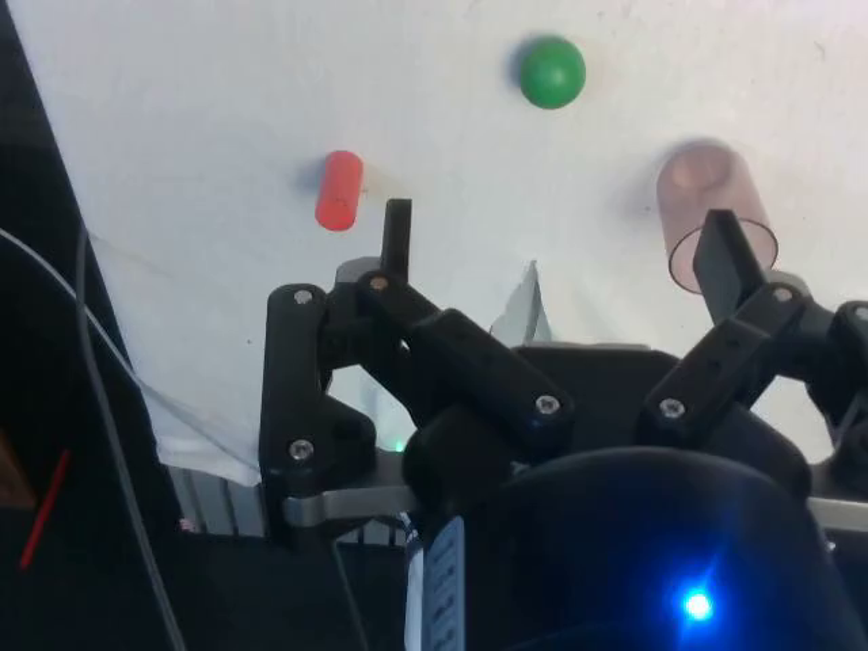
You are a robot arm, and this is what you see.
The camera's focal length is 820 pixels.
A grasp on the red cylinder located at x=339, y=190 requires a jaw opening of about 3.0 cm.
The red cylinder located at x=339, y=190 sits 58.3 cm from the camera.
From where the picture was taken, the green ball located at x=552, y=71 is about 51.8 cm away.
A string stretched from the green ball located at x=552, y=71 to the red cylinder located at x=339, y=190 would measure 16.7 cm.
